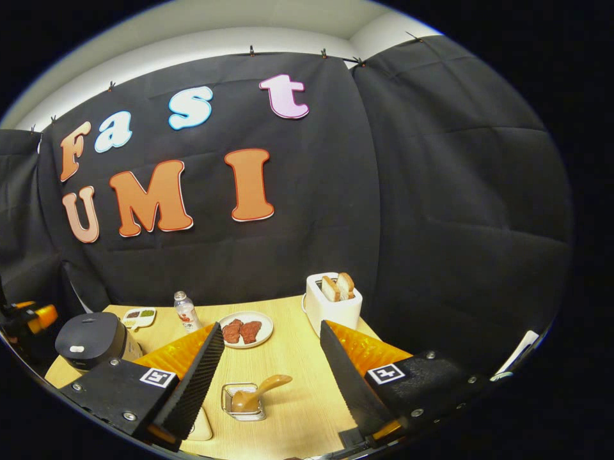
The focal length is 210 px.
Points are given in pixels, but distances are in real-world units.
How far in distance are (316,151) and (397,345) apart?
40.85 inches

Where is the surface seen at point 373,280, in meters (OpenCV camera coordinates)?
(0.341, 0.279, 0.969)

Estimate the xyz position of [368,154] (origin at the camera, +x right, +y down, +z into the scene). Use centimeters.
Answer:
(28.4, -37.3, 83.0)

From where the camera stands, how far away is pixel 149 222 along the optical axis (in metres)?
0.637

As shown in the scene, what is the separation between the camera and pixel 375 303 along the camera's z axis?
921 millimetres

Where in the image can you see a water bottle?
[185,310]

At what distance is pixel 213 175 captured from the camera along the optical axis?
68.1 centimetres

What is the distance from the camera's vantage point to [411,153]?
66.3 cm

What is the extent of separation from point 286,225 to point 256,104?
579 millimetres

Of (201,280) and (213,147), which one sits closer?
(213,147)

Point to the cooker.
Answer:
(91, 338)

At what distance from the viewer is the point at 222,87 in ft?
1.962

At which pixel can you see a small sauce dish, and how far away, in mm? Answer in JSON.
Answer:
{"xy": [139, 315], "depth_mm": 578}

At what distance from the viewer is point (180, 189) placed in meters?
0.650

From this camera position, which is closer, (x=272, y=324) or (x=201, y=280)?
(x=272, y=324)

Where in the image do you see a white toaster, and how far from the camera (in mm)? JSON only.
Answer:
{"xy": [332, 307], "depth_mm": 483}

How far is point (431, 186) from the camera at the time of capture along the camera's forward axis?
0.622 meters

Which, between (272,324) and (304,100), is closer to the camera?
(272,324)

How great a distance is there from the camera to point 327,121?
753 mm

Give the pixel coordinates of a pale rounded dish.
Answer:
(199, 425)

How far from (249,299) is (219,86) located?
1.071m

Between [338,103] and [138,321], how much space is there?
1.373 meters

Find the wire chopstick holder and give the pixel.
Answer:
(242,409)
